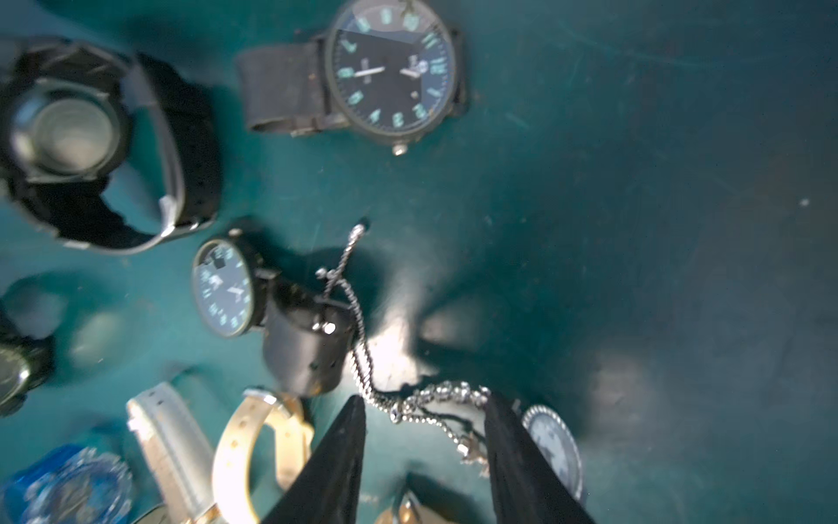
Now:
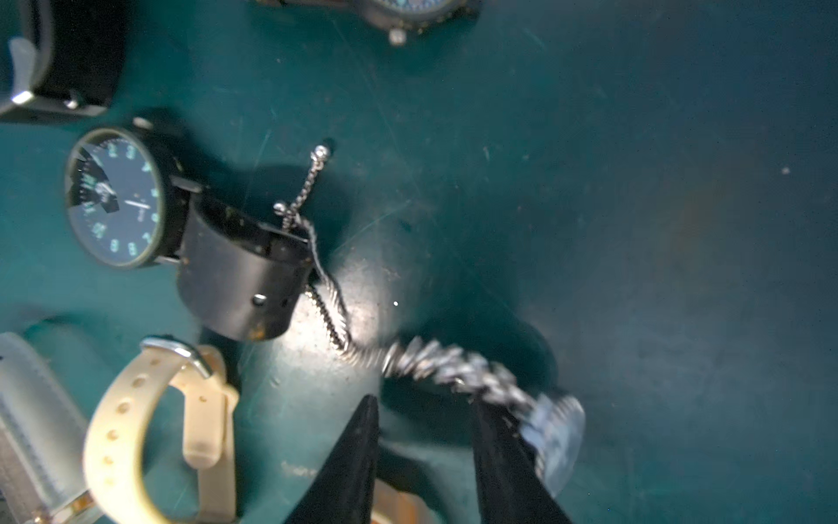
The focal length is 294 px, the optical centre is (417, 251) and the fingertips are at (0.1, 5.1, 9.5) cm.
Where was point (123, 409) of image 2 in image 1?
[234, 444]
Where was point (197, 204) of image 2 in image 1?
[272, 289]
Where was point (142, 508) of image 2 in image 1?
[250, 519]
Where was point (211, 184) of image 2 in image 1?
[282, 268]
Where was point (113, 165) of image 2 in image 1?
[219, 264]
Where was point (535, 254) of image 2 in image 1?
[545, 304]
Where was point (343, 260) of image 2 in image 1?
[381, 319]
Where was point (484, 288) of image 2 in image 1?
[503, 337]
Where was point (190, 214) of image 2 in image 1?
[268, 297]
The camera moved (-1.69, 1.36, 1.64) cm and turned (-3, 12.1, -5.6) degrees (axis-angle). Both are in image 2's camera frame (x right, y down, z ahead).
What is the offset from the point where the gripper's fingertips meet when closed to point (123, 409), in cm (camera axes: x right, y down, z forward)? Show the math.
Same point in image 1: (234, 444)
Lens distortion: small, but non-square pixels can throw off triangulation
Estimated depth ≈ 7.6 cm
Right of the camera ≈ -7.6 cm
Down from the camera ≈ 3.8 cm
From the fingertips = (right, down, depth) − fingertips = (-7.6, 3.8, 7.6) − (0.1, 5.1, 9.5) = (-7.7, -1.3, -1.9) cm
Would closing now pinch that exact spot? no
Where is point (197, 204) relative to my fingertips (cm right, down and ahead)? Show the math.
Same point in image 1: (272, 289)
Lens distortion: small, but non-square pixels can throw off triangulation
Estimated depth ≈ 8.1 cm
Right of the camera = (x − centre x) × depth / focal length = (197 − 417) × 8.1 / 294 = -6.1 cm
Down from the camera = (y − centre y) × depth / focal length = (204 − 251) × 8.1 / 294 = -1.3 cm
From the fingertips = (right, down, depth) − fingertips = (-6.1, -1.3, 8.1) − (0.1, 5.1, 9.5) = (-6.2, -6.4, -1.4) cm
Would closing now pinch that exact spot? no
